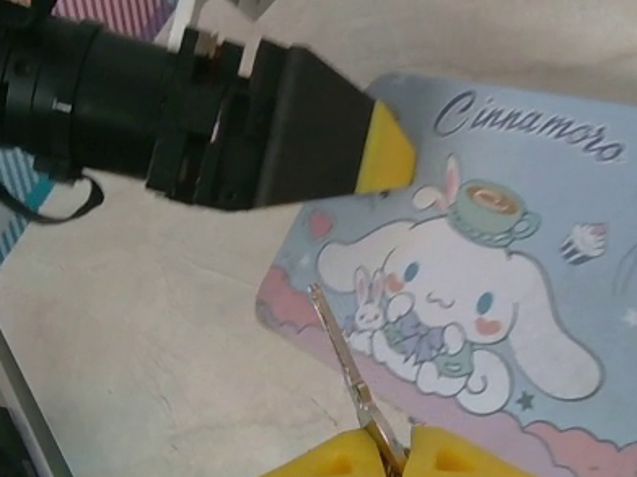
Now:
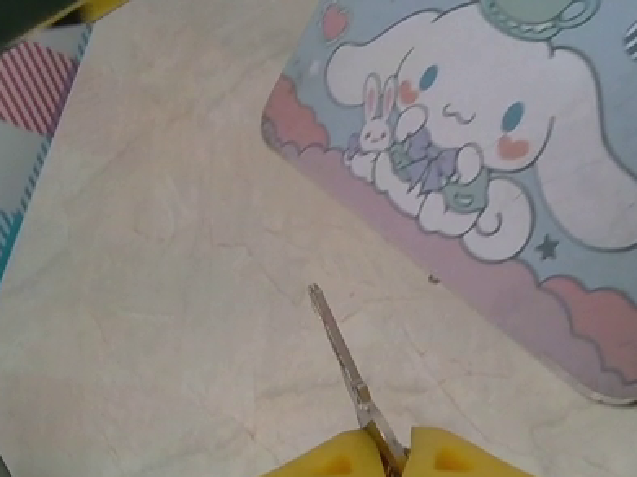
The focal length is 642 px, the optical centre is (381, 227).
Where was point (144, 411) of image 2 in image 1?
[206, 369]
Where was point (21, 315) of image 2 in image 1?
[67, 239]
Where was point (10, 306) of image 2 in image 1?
[53, 228]
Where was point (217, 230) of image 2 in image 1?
hidden
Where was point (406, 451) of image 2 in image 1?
on the gripper
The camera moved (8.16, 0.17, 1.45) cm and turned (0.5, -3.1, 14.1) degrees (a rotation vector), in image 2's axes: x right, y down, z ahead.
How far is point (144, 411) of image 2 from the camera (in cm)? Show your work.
In image 1: (206, 369)
Lens distortion: small
Without the rotation = (206, 369) rotated by (-0.5, 3.1, -14.1) degrees = (282, 407)
Disparity in x = 282 - 144 = 138 px
Pixels from centre = 282 - 381 = -99 px
Depth = (focal length * move right - pixels from centre * move ahead) / disparity = (642 * 8.16 - (-99) * 1.45) / 138 = (5238.72 - (-143.55)) / 138 = 5382.27 / 138 = 39.0 cm
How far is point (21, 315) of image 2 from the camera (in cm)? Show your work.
In image 1: (67, 239)
Lens distortion: small
Without the rotation = (67, 239) rotated by (-0.5, 3.1, -14.1) degrees = (121, 314)
Disparity in x = 121 - 21 = 100 px
Pixels from centre = 121 - 381 = -260 px
Depth = (focal length * move right - pixels from centre * move ahead) / disparity = (642 * 8.16 - (-260) * 1.45) / 100 = (5238.72 - (-377)) / 100 = 5615.72 / 100 = 56.2 cm
